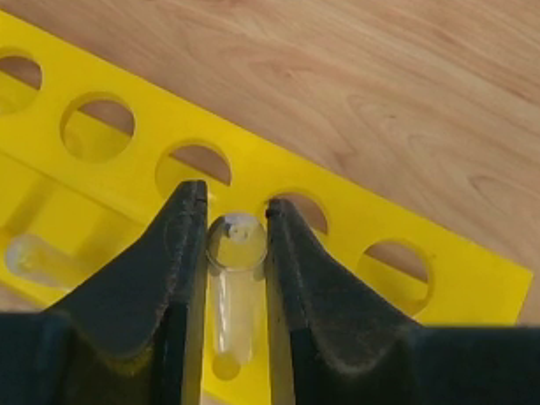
Operator: I want to know how far the surface at (361, 148) is from the camera. In cm, please.
Robot: 30.0
Operator: What's the camera's distance to the surface at (389, 228), in cm?
Robot: 19.7
Operator: How far off is the surface at (423, 18) from whoever took this picture, in cm?
Robot: 31.5
Operator: The surface at (461, 351) is how far from the camera, in cm?
Robot: 3.5
Operator: How far from the camera would you say the surface at (36, 178) is, in cm?
Robot: 27.6
